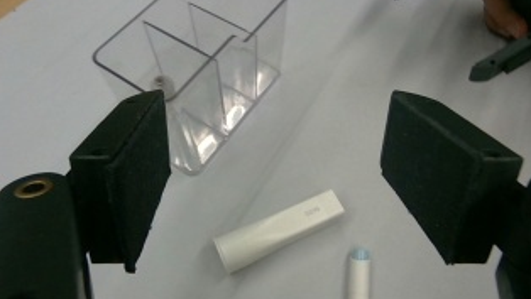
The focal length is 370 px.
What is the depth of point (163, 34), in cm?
23.0
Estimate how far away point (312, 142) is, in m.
0.298
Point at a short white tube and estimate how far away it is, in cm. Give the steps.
Position in the image: (279, 230)
Edge pixels: (221, 257), (342, 204)
Apparent span = √((342 - 221)² + (257 - 204)²) = 132 px
Physical span ≈ 8.8 cm
Depth = focal length × physical span / apparent span = 370 × 8.8 / 132 = 24.7 cm
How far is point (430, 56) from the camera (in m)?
0.337
